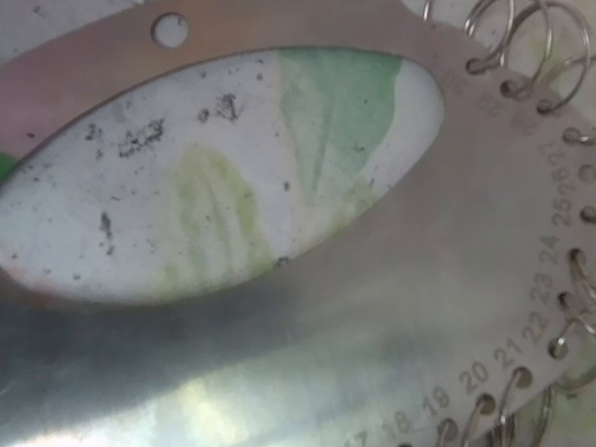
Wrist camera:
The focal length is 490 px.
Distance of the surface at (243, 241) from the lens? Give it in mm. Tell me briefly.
From the viewpoint of this photo, the surface at (243, 241) is 124 mm away.
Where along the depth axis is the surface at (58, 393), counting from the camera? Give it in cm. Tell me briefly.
In this image, the depth of the surface at (58, 393) is roughly 11.8 cm.
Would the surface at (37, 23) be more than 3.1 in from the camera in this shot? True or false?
true
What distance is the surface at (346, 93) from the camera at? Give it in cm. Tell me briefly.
Relative to the camera, the surface at (346, 93) sits at a depth of 12.4 cm.
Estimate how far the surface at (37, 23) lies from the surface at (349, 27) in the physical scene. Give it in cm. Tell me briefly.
Taking depth into account, the surface at (349, 27) and the surface at (37, 23) are 7.6 cm apart.
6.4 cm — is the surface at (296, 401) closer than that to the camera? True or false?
false
